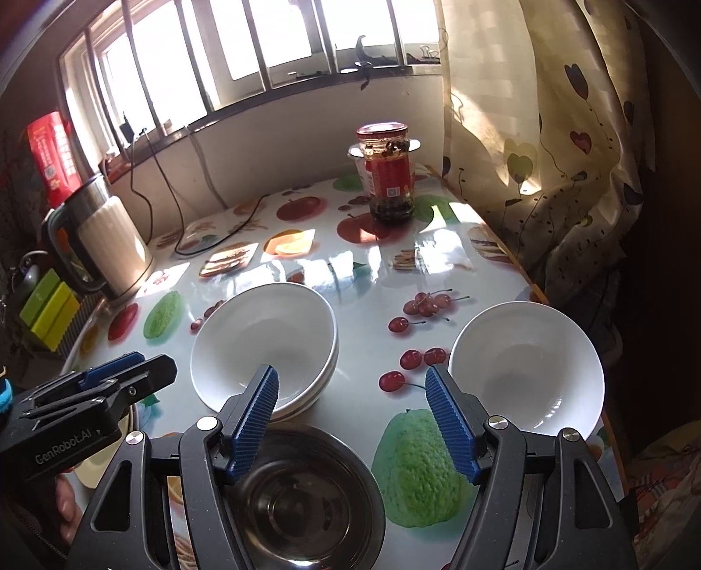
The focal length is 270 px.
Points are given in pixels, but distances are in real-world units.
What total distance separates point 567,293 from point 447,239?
0.941ft

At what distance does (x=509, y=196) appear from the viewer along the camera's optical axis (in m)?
0.391

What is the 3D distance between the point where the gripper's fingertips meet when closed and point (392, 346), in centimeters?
11.0

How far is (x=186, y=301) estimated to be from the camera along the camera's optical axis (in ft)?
1.103

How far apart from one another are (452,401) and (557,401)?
0.123 meters

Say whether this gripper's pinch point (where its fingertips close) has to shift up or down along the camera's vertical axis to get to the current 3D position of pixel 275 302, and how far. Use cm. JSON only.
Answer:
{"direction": "up", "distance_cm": 3.3}

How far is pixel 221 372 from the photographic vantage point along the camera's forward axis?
0.182m

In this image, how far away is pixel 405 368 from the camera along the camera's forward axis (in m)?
0.215

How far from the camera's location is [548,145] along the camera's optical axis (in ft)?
1.038

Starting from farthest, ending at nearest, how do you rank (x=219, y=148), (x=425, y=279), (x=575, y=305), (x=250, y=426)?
1. (x=219, y=148)
2. (x=575, y=305)
3. (x=425, y=279)
4. (x=250, y=426)

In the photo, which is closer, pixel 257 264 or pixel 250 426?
pixel 250 426

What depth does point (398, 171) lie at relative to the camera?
1.013ft

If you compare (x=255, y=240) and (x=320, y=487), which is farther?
(x=255, y=240)

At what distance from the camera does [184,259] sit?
1.403ft

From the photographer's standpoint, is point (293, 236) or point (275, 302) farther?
point (293, 236)

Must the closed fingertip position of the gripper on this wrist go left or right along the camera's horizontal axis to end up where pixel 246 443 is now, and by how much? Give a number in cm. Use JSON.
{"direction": "left", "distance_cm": 3.5}

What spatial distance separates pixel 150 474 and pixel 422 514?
0.164 m

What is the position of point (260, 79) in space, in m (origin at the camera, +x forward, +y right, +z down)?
(0.427, -0.200, -0.485)

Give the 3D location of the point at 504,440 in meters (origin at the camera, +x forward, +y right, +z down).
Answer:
(0.062, 0.046, 0.042)

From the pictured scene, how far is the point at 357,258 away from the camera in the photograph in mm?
325

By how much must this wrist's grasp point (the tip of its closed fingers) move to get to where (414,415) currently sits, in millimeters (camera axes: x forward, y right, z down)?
(57, 47, 52)

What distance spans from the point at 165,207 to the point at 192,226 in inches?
4.74

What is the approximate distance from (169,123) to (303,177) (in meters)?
0.373

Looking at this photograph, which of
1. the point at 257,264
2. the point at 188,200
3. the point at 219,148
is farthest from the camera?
the point at 188,200

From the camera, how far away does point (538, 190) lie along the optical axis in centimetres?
34.5

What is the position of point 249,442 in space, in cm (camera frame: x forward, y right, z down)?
(7.6, -3.3, 4.8)

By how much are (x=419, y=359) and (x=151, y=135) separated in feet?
2.365
